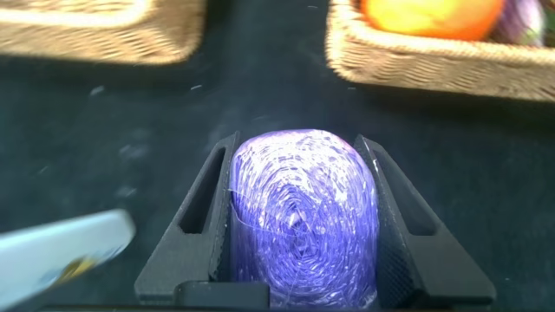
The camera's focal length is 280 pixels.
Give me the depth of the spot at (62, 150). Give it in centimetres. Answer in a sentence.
Measured from the camera, the spot at (62, 150) is 23.8 cm away.
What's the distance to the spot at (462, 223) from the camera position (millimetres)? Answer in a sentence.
The distance between the lens and the spot at (462, 223) is 201 mm.
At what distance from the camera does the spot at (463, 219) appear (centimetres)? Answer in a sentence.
Along the camera's viewing axis, the spot at (463, 219) is 20.1 cm out.
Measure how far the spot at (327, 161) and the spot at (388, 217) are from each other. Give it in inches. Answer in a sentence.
The distance of the spot at (327, 161) from the spot at (388, 217) is about 1.0 in.
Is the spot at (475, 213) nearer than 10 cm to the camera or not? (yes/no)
No
